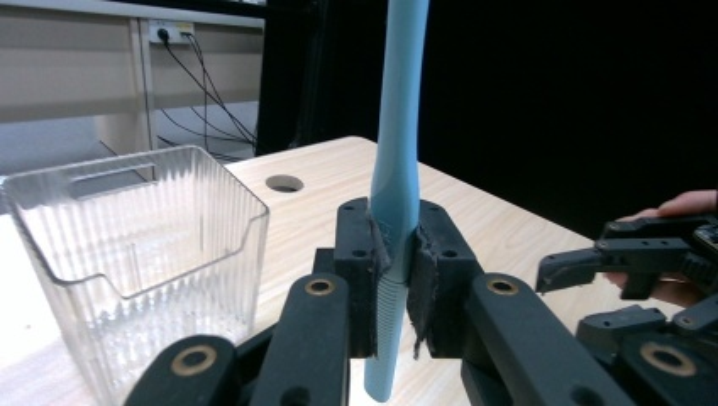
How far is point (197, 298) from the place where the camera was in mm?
209

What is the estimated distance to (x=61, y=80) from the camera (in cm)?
130.4

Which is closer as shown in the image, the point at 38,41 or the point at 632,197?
the point at 632,197

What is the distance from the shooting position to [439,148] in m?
1.214

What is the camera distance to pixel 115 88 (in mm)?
1446

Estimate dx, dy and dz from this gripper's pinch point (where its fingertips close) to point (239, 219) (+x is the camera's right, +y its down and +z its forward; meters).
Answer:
(-0.090, 0.003, 0.134)

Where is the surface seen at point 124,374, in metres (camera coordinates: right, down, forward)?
(-0.126, 0.092, 0.195)

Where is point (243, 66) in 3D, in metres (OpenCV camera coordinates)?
(-0.563, -0.664, 1.778)

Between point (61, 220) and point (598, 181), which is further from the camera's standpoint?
point (598, 181)

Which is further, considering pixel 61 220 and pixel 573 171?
pixel 573 171

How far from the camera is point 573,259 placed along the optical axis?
0.222m

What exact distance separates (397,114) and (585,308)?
1.270 feet

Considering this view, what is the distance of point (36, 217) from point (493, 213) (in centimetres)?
48.7

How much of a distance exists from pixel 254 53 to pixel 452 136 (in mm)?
1143

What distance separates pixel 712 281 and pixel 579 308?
174mm

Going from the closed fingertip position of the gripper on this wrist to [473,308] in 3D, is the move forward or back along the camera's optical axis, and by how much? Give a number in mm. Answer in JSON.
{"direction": "back", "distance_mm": 41}

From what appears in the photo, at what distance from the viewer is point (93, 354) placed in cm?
17.6

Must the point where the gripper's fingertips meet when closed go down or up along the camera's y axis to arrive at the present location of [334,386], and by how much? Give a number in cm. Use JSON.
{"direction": "down", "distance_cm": 1.7}

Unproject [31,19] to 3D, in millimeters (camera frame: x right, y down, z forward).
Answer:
(-1039, -584, 1162)

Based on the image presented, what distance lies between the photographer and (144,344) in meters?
0.195

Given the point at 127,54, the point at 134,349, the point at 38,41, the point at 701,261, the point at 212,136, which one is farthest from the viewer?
the point at 212,136

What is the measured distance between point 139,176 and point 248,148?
189.6 cm

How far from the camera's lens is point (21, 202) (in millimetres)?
197

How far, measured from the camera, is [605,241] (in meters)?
0.238

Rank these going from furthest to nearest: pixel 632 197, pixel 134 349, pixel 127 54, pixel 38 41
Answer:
pixel 127 54, pixel 38 41, pixel 632 197, pixel 134 349

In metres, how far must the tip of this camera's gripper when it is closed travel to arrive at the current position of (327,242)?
0.283

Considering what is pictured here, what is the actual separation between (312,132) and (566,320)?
1346mm
